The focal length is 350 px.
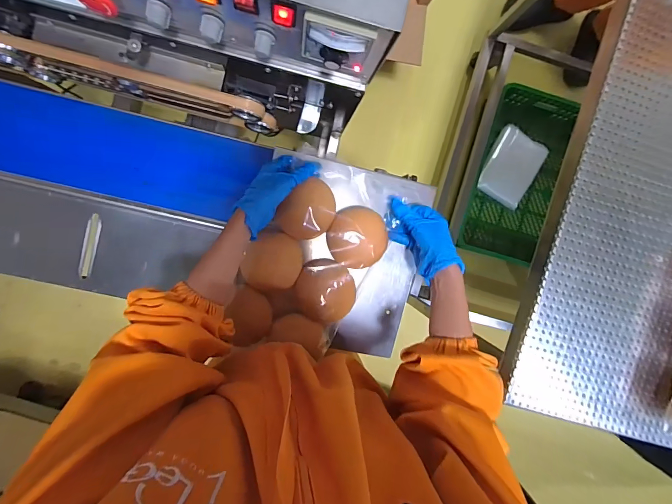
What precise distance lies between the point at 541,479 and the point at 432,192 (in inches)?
93.77

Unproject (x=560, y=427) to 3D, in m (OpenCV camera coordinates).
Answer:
(1.327, 1.036, 2.165)

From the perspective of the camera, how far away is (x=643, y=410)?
2.034ft

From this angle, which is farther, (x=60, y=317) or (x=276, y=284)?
(x=60, y=317)

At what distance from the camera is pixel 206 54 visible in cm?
45.0

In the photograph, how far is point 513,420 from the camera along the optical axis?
230.0 cm

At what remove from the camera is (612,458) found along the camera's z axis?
2024 millimetres

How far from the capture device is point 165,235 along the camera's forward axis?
565 millimetres

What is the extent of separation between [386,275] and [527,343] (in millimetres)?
358

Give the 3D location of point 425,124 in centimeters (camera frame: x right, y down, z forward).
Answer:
(34.8, -50.2, 136.9)

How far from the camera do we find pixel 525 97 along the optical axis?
1.357 metres

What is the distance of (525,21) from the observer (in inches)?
55.09

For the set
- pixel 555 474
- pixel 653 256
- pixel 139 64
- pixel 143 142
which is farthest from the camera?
pixel 555 474

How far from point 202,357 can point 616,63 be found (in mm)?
746

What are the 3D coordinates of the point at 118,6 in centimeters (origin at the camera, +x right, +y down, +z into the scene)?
(-23.9, -27.0, 36.3)

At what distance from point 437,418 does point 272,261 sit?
32.1 centimetres

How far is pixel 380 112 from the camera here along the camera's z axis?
4.499 feet

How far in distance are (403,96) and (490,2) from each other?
18.53 inches

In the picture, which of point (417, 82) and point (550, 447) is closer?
point (417, 82)

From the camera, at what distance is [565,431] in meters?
2.162

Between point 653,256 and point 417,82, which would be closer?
point 653,256

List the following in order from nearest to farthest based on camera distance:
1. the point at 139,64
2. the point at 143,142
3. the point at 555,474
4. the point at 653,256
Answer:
the point at 139,64
the point at 653,256
the point at 143,142
the point at 555,474

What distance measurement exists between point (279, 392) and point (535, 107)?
148.0 centimetres
